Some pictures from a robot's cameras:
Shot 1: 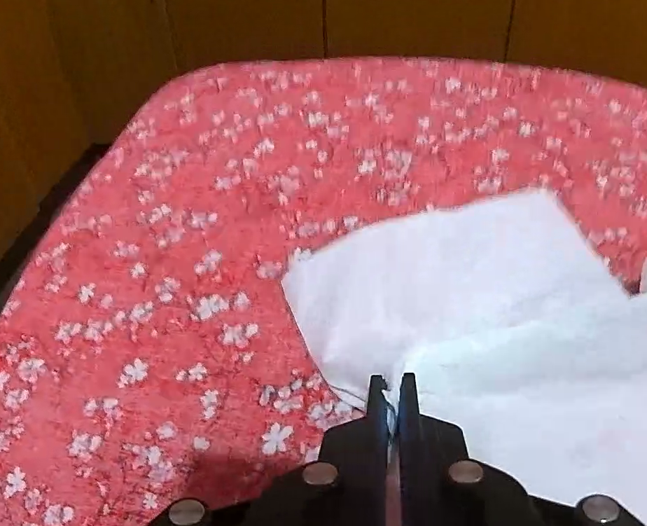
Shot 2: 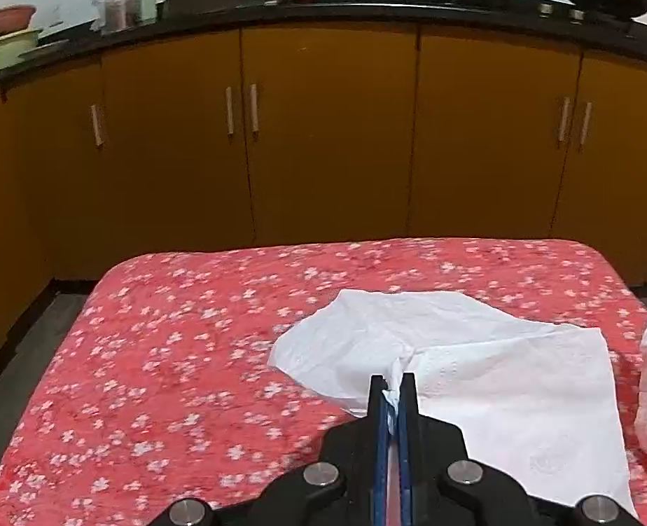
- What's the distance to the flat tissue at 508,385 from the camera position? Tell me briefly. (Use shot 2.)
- It's roughly 5.3 inches from the lens.
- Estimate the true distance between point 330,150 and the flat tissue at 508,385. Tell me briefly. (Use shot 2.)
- ~34.3 inches
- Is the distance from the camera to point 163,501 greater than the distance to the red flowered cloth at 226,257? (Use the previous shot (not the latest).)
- No
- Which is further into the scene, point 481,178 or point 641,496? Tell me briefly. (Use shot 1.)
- Looks like point 481,178.
